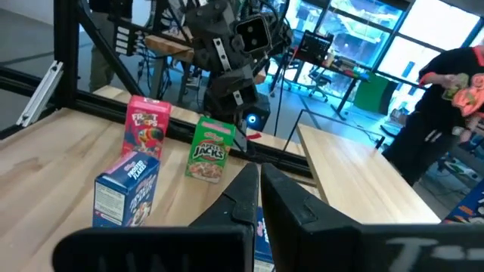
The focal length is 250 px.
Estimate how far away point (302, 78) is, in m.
3.876
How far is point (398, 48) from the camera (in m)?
3.831
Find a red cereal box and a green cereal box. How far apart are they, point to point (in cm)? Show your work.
Red cereal box: at (148, 112), depth ≈ 44.7 cm
Green cereal box: at (214, 135), depth ≈ 45.7 cm
Offset across the image ≈ 12.7 cm
Depth offset = 45.7 − 44.7 = 1.0 cm
Straight-line distance = √(offset across the image² + depth offset²) = √(12.7² + 1.0²) = 12.7 cm
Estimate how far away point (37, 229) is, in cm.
31.5
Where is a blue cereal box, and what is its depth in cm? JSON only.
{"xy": [125, 185], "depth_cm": 26.6}
